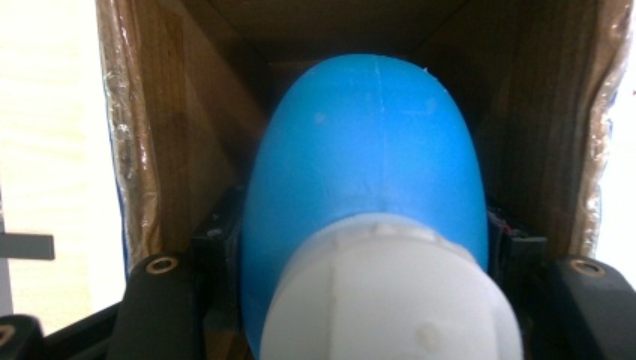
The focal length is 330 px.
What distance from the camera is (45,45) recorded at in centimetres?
24.2

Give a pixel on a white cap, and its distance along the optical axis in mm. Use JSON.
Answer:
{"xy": [390, 299], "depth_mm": 51}

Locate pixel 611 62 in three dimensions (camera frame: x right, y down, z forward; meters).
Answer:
(0.056, -0.023, 0.062)

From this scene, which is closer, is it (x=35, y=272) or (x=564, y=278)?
(x=564, y=278)

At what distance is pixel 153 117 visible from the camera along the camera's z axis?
0.065m

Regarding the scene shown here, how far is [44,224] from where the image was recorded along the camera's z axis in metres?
0.262

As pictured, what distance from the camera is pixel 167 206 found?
7.2 centimetres

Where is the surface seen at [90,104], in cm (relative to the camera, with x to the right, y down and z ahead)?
(-17.2, -5.8, 24.5)

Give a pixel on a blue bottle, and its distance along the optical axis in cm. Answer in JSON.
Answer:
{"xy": [368, 150], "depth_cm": 7.2}

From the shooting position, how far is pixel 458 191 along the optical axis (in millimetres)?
75

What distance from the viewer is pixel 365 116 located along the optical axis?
7.5 centimetres

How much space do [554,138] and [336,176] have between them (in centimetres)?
5.2

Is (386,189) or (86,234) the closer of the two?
(386,189)

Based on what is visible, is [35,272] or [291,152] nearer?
[291,152]

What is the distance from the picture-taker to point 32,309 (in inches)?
10.75

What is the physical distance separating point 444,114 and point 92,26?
271 millimetres

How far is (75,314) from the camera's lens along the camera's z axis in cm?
27.1

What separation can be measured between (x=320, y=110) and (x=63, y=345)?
0.234 feet
